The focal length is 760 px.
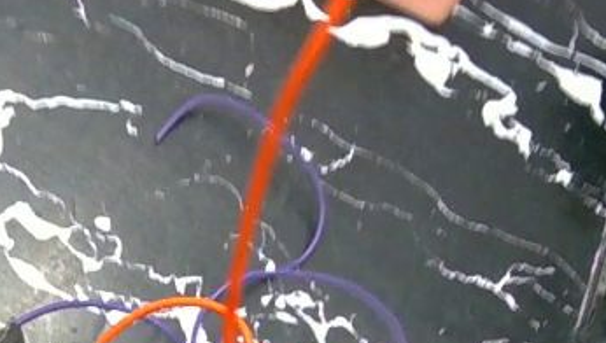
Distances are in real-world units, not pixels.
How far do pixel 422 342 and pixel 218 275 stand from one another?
6.6cm

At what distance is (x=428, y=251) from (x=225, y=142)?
7.4cm

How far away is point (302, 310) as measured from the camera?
0.226 metres

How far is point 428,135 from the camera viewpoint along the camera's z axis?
0.279 m

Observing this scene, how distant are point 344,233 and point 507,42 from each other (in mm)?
118

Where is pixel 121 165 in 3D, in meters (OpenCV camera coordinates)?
(-0.055, -0.002, 0.229)

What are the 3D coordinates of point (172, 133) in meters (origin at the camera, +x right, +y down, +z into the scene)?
(-0.042, -0.012, 0.241)

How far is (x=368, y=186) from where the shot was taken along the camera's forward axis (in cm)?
25.8

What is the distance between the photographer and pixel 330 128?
265 mm

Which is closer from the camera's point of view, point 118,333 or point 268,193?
point 118,333

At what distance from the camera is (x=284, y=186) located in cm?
24.6

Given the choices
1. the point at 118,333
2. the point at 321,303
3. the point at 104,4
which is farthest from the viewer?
the point at 104,4

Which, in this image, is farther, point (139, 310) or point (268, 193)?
point (268, 193)

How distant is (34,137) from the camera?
223mm

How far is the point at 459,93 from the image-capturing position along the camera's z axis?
0.295 meters

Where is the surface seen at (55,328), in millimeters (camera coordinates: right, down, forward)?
(-67, 42, 195)

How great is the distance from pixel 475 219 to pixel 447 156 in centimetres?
2.5

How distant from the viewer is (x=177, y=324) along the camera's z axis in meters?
0.209

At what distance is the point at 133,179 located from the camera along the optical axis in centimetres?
22.8

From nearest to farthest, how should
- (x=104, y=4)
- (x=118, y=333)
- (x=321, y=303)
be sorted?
(x=118, y=333) → (x=321, y=303) → (x=104, y=4)

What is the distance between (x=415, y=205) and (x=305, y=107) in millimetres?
49

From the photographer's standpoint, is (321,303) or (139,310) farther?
(321,303)

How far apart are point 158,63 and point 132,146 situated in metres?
0.034
